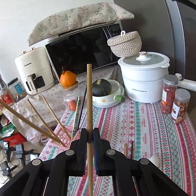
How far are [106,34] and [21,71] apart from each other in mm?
565

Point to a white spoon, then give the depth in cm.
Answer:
[154,159], 24.3 cm

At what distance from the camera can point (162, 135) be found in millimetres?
304

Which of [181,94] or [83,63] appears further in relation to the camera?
[83,63]

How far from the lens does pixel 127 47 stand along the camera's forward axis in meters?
0.429

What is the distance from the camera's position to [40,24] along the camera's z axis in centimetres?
40.0

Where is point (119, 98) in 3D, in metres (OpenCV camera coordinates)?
(0.087, 0.001, 0.425)

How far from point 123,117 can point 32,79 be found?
0.537 meters

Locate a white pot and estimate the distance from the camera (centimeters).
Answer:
[143, 83], 39.0 centimeters

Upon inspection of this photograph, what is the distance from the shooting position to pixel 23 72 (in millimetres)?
558

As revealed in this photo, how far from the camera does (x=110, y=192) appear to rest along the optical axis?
204 mm

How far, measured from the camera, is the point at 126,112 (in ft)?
1.450

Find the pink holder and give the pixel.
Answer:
(63, 133)

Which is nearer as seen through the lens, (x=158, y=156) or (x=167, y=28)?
(x=158, y=156)

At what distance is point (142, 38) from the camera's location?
0.627 m

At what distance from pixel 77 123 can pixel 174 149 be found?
1.025ft

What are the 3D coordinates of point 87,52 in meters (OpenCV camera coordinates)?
(-0.056, -0.253, 0.574)

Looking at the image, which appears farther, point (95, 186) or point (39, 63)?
point (39, 63)

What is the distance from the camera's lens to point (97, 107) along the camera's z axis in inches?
19.71

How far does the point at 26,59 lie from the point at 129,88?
601mm

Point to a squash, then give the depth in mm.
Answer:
(102, 87), 471 mm
